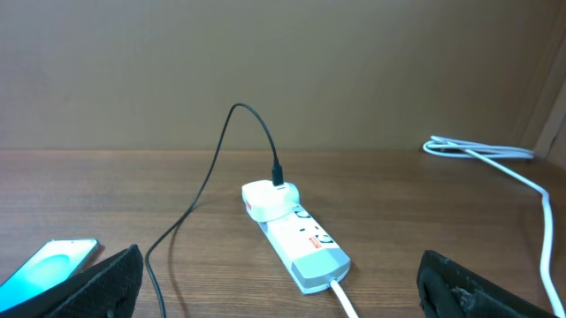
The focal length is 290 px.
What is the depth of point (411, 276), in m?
0.325
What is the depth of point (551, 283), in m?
0.311
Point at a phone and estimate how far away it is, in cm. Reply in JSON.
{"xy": [59, 259], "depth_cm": 34.1}
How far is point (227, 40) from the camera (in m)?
0.554
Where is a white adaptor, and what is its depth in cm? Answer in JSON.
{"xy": [315, 260], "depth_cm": 31.4}
